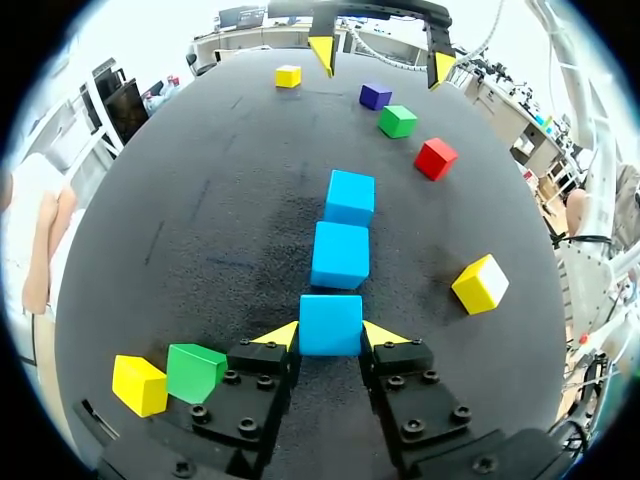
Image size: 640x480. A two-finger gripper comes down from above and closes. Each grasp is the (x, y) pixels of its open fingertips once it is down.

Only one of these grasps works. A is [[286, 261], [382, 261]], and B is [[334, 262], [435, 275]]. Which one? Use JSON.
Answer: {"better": "A", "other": "finger_hits_object"}

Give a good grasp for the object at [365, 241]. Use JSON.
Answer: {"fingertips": [[295, 257], [375, 267]]}

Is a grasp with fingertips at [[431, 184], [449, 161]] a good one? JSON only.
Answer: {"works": true}

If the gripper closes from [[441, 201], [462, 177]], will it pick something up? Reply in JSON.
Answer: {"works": false, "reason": "misses"}

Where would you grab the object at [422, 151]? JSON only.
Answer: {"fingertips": [[401, 145], [455, 191]]}

